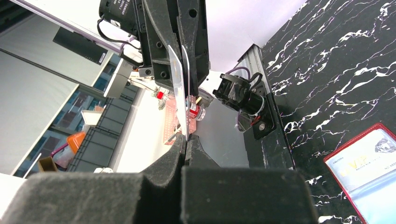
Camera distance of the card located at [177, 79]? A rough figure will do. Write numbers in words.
sixteen centimetres

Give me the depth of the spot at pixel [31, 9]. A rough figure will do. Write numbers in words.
sixty-seven centimetres

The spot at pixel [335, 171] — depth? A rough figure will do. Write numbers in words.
thirty-three centimetres

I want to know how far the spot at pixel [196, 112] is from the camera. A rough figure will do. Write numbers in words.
ninety centimetres

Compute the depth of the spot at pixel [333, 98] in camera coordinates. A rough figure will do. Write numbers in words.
forty centimetres

